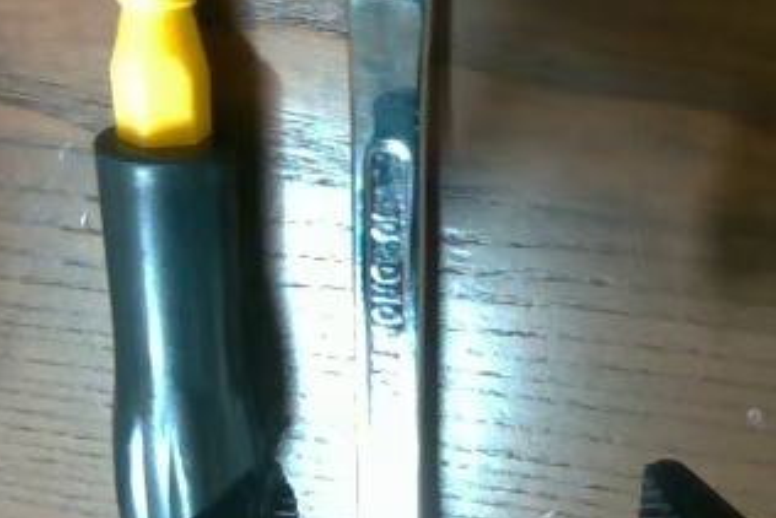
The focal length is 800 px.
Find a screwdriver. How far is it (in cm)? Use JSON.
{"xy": [185, 435], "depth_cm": 11.5}
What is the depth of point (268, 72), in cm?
11.0
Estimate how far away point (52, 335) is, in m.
0.134
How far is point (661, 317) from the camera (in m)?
0.119
